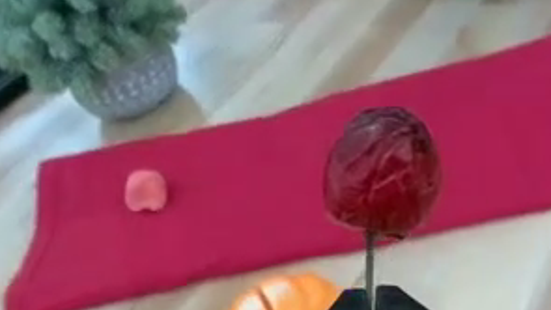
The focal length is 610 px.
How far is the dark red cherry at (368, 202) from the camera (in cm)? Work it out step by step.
Physical span ≈ 1.9 cm
Opposite edges: (323, 178), (416, 227)
Span in pixels = √((416 − 323)² + (227 − 178)²) = 105 px
Distance from the camera = focal length × physical span / span in pixels = 610 × 1.9 / 105 = 11.0 cm
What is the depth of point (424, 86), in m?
0.435
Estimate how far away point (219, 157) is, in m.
0.439
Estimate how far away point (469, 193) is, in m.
0.356
